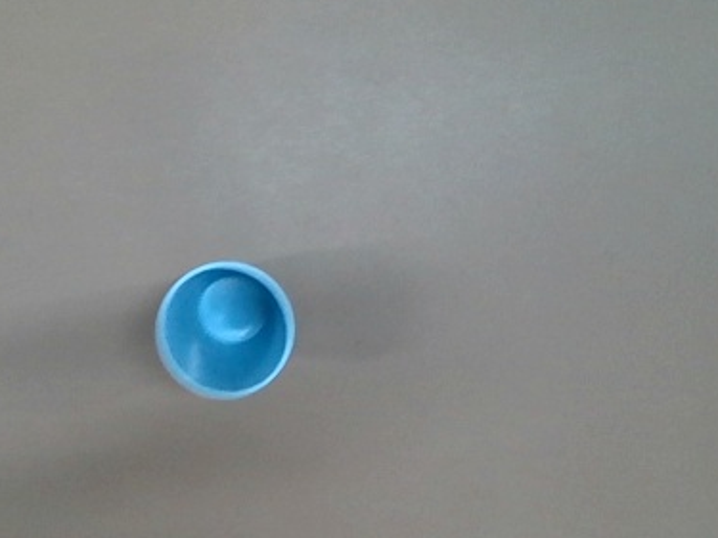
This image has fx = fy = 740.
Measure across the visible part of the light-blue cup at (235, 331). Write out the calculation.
Real span ~ 8.5 cm
Edges: (156, 331), (293, 331)
Span in pixels = 293 - 156 = 137 px
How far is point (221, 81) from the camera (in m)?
0.51
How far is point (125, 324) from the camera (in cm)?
53.8
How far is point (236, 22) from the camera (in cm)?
49.8
